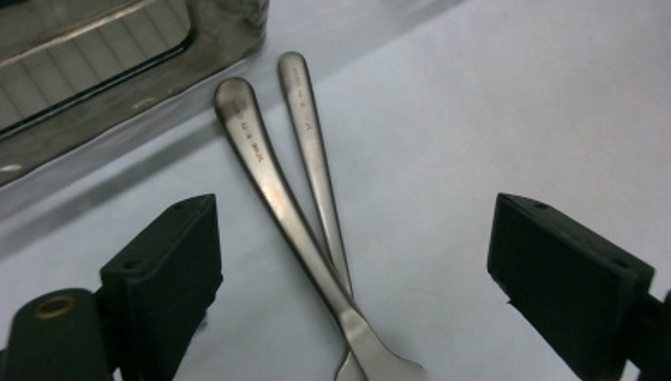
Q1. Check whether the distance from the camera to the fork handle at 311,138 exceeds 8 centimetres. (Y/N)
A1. Y

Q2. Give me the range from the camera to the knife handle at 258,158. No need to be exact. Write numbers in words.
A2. fifteen centimetres

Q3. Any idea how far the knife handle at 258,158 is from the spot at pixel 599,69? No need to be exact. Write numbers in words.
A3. nineteen centimetres

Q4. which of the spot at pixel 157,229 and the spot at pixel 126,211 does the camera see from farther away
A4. the spot at pixel 126,211

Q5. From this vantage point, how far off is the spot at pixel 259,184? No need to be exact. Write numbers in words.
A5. fifteen centimetres

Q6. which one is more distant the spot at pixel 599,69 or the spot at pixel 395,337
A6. the spot at pixel 599,69

